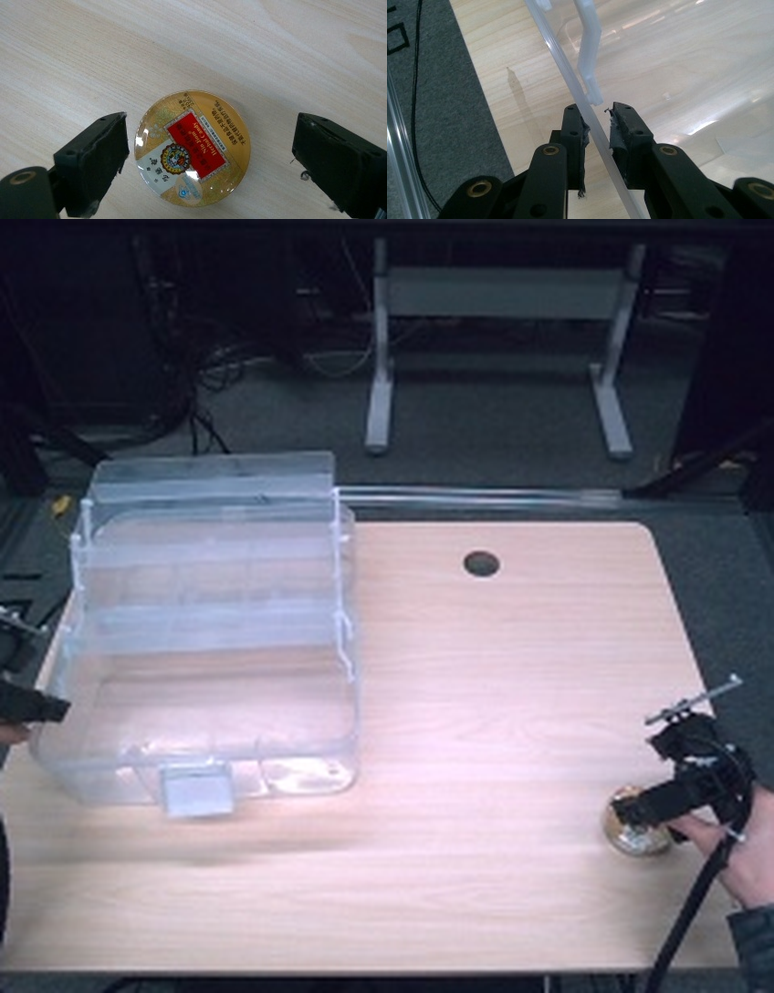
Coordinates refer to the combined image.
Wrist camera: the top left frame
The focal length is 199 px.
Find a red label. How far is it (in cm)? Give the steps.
Location: (192, 149)
Edges: (178, 120), (214, 171)
Apparent size = sqrt((214 - 178)^2 + (171 - 120)^2) = 62 px
Real size: about 3.8 cm
Distance from the camera = focal length * real size / apparent size = 199 * 3.8 / 62 = 12.2 cm
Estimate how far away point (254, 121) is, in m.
0.142
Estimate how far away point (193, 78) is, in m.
0.146
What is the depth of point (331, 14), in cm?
14.3
